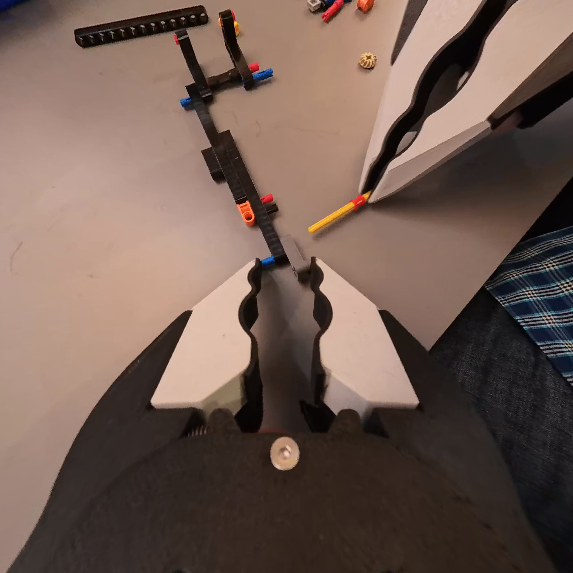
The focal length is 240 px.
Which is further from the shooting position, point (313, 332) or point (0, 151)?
point (0, 151)

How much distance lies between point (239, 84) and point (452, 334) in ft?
0.80

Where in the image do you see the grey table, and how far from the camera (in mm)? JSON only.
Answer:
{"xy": [92, 217], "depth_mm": 161}

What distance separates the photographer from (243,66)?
0.577 feet

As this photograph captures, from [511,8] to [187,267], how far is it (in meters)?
0.19

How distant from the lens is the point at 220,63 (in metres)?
0.19

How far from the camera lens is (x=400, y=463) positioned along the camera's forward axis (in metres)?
0.05

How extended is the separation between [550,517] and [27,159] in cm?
39.7

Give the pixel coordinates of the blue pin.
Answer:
[267, 261]

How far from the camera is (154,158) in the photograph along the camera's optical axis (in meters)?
0.17

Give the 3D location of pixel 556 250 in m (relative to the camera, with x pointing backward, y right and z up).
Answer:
(-0.180, 0.201, 0.027)

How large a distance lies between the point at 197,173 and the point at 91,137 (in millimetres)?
83

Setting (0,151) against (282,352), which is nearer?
(282,352)

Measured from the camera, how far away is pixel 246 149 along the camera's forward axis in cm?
17.3

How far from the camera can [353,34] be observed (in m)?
0.19

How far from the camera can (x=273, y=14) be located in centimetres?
19.8

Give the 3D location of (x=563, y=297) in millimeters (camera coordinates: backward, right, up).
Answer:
(-163, 188, -8)

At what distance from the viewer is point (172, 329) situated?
0.09 meters

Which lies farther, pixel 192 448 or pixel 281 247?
pixel 281 247
